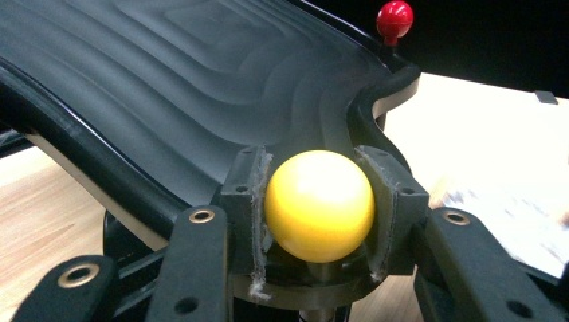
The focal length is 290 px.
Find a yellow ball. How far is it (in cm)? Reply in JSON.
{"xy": [318, 201], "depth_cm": 7.9}
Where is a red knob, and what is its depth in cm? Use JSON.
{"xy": [393, 22], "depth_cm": 32.5}
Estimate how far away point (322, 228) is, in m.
0.08
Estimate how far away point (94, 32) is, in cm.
18.2
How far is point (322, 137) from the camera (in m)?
0.20
